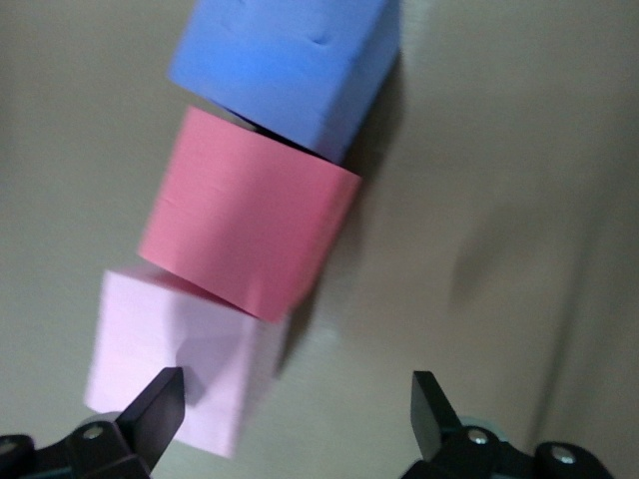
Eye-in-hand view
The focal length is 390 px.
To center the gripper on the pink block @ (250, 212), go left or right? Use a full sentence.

To center on the pink block @ (250, 212), the arm must translate left.

